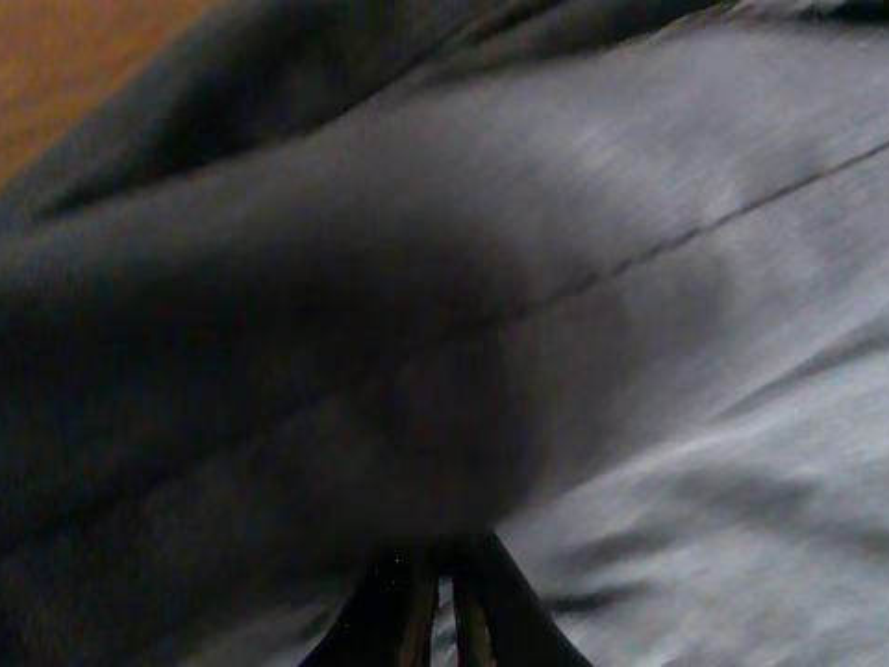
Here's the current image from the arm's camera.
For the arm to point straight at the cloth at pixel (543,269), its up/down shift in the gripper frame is 4 cm up.
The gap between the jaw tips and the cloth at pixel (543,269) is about 5 cm.
